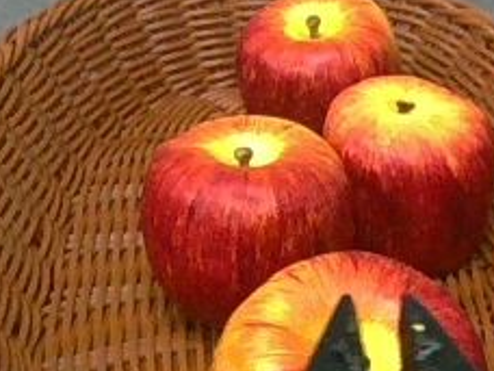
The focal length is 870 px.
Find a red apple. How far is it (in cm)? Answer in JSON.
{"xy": [248, 194], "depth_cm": 26.1}
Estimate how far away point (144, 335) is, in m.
0.29
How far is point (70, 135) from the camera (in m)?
0.38
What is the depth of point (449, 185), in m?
0.30
